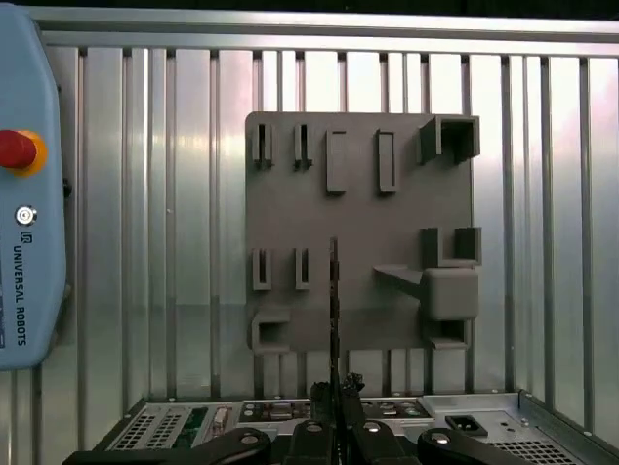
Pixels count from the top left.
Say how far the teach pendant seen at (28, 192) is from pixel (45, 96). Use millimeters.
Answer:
~78 millimeters
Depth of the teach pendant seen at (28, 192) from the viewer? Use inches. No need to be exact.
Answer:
The depth is 12 inches.
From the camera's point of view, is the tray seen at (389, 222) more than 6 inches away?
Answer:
yes
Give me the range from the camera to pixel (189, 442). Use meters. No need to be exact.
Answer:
0.27 meters, roughly.
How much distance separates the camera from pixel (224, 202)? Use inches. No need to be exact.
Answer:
I'd say 14 inches.
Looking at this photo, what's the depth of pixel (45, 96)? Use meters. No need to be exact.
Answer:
Somewhere near 0.31 meters.
